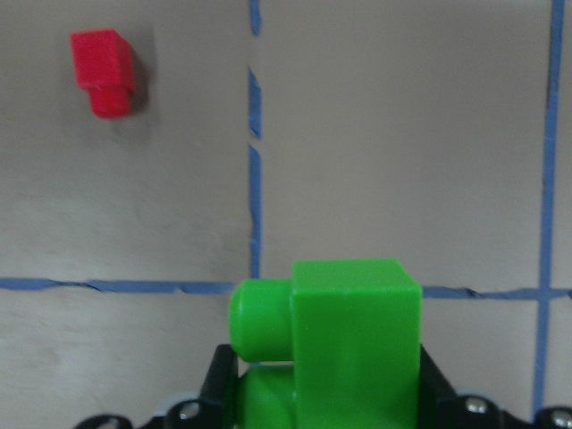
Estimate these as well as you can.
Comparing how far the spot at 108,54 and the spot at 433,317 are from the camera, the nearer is the spot at 108,54.
